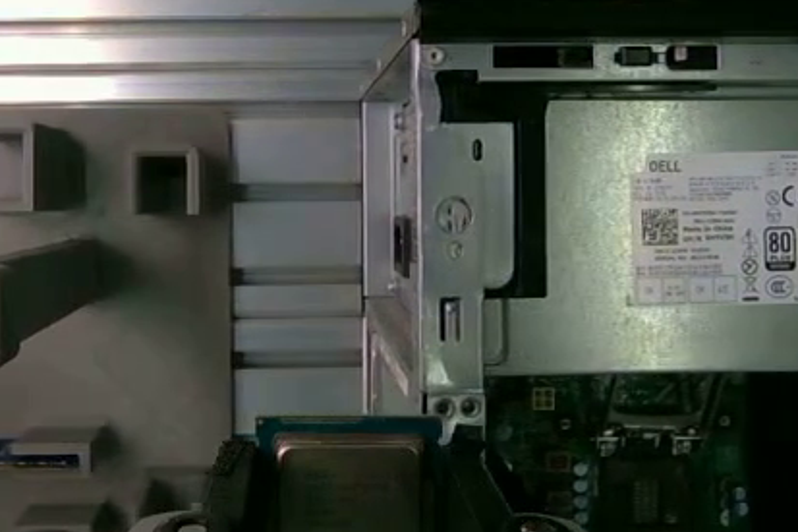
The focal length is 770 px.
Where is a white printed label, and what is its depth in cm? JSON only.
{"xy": [733, 229], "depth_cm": 21.2}
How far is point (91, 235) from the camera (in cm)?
36.2
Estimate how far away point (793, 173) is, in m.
0.212
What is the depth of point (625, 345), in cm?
21.1
